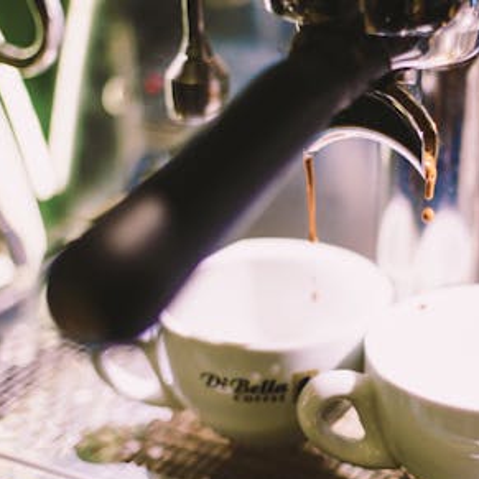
[INFO] the cup handle seen at (361, 404) distance from viewpoint: 23 in
